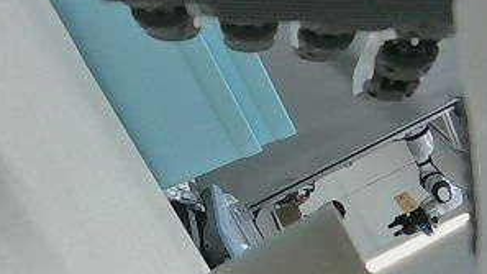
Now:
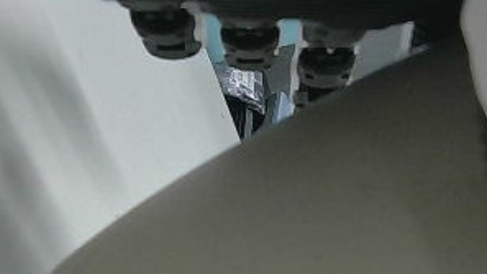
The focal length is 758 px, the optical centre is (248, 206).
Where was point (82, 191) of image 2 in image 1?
out of view
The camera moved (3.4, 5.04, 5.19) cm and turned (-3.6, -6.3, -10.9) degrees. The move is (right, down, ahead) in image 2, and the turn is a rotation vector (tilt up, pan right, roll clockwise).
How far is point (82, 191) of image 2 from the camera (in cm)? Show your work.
In image 1: out of view, so can't triangulate
Depth by eye ≈ 27.8 cm
